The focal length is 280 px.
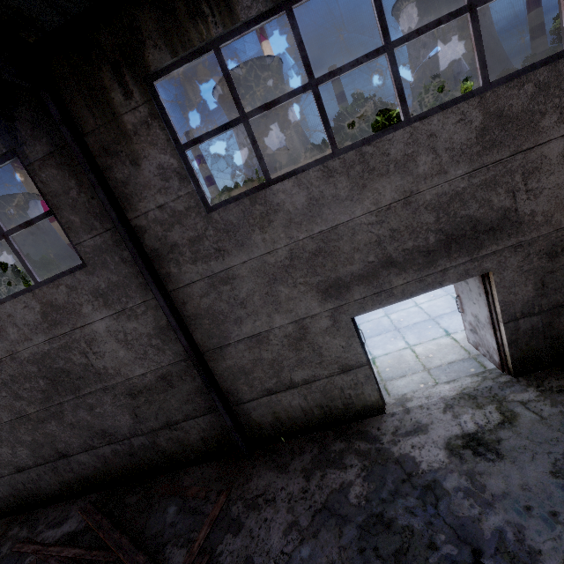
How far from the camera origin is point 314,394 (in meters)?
5.55

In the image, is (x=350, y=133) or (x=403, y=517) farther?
(x=350, y=133)

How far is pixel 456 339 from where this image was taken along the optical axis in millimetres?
6887

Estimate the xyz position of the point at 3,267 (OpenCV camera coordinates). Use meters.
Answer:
(-29.29, -1.53, 29.70)

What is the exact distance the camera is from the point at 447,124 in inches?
159

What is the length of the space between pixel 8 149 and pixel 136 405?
5075 millimetres

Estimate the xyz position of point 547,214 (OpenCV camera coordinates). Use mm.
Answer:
(4078, -1035, 4328)

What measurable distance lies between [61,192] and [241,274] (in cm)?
323

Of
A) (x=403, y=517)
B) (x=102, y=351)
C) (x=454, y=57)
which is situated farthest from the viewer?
(x=454, y=57)

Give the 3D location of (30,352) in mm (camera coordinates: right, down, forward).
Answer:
(-5032, 1419, 5641)

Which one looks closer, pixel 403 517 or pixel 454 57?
pixel 403 517

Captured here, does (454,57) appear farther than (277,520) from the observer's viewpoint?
Yes

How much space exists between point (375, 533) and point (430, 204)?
478 centimetres

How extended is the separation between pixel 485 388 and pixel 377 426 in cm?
212

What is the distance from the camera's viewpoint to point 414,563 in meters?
3.44

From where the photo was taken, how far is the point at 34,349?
5.61 meters

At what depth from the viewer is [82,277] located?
508 cm

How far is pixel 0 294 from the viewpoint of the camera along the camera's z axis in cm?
2716

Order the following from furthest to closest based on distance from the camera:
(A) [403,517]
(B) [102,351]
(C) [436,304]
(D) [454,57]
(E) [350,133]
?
1. (D) [454,57]
2. (E) [350,133]
3. (C) [436,304]
4. (B) [102,351]
5. (A) [403,517]

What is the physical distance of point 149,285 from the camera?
4.79 metres

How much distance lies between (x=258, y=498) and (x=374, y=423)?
2.52 meters

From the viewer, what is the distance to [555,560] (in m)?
3.02

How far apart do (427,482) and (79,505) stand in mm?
7636
